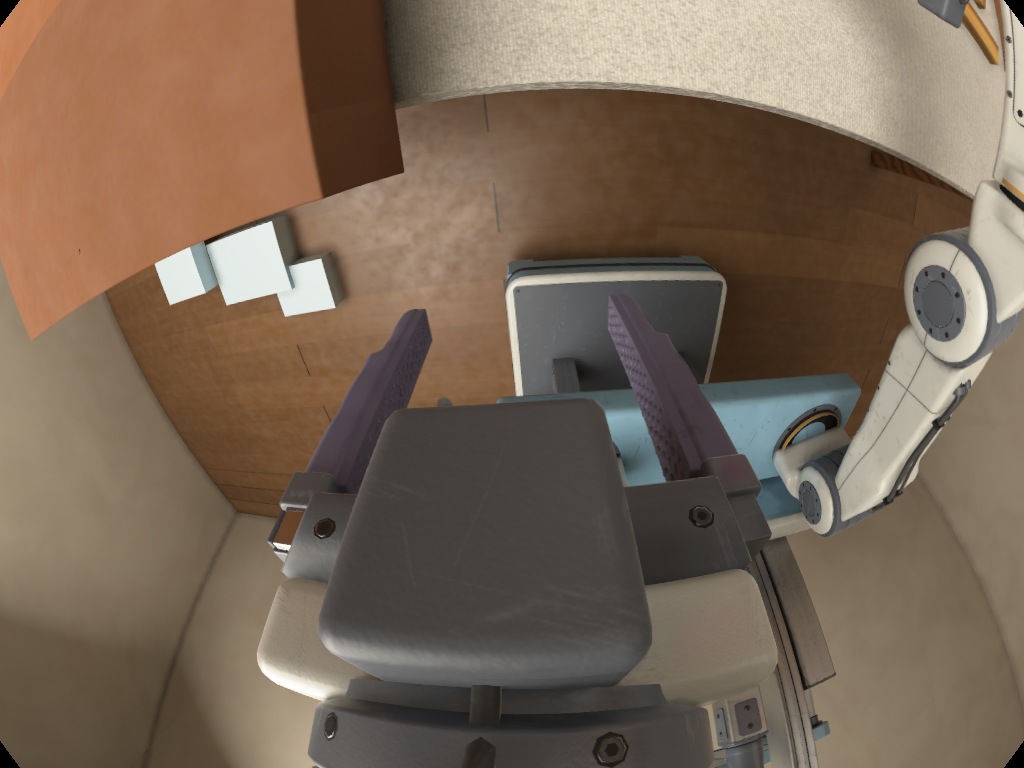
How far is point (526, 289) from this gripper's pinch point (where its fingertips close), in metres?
0.697

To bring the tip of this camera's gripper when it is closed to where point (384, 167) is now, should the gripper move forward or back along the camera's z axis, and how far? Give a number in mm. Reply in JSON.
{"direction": "forward", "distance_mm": 49}

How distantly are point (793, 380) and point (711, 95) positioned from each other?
37.9cm

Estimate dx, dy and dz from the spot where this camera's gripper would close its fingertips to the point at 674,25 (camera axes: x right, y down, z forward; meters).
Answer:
(0.122, -0.246, 0.009)

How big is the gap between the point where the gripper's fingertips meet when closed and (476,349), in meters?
1.033

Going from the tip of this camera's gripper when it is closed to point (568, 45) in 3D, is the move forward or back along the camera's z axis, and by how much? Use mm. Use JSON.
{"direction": "forward", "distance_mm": 30}

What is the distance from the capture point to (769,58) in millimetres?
175

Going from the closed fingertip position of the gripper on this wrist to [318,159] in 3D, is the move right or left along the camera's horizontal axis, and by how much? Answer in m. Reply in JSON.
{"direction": "left", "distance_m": 0.091}

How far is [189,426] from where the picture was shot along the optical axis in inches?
57.80

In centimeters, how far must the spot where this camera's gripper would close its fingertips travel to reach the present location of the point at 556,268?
74.9

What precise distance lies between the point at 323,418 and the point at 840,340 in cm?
213.3

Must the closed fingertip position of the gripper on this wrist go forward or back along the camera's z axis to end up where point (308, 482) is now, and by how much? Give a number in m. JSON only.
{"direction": "back", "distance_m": 0.087}

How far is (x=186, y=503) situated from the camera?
149.2 cm

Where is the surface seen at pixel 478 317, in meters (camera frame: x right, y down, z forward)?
(-0.101, -0.201, 1.123)

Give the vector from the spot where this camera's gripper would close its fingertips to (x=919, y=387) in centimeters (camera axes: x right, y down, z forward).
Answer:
(32.5, 3.3, 0.8)

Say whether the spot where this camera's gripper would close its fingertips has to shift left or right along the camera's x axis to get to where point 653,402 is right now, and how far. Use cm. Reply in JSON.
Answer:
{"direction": "right", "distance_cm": 3.9}

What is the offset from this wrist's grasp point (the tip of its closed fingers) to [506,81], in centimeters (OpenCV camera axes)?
(-0.7, -19.4, 5.0)

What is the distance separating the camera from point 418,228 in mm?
961

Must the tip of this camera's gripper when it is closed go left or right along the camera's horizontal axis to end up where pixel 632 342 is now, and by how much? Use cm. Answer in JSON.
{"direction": "right", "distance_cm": 3.9}

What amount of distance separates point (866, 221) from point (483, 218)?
53.09 inches
